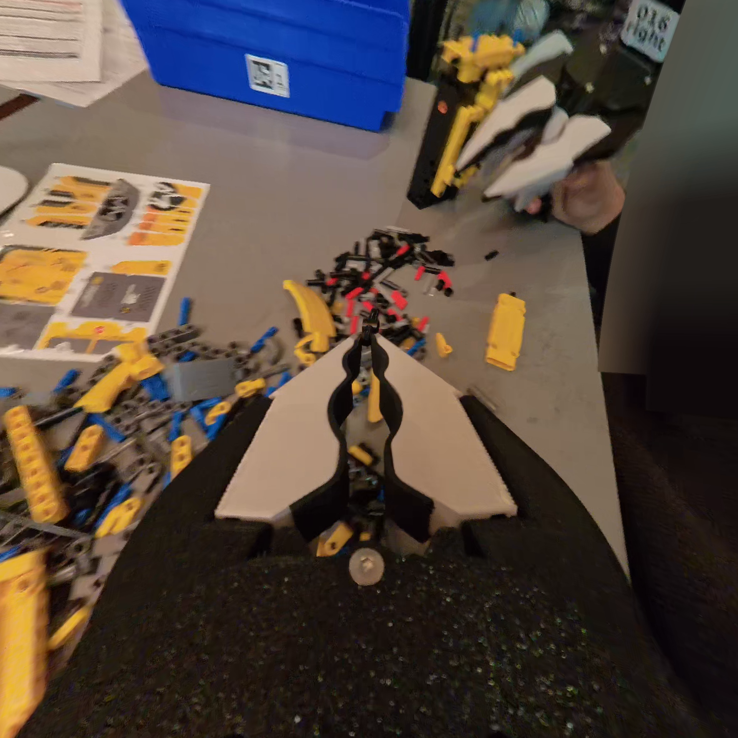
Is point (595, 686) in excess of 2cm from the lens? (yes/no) yes
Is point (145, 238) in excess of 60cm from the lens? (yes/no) no
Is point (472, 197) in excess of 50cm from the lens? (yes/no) no
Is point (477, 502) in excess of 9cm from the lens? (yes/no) no
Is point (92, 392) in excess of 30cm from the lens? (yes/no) no
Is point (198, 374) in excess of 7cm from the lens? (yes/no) yes
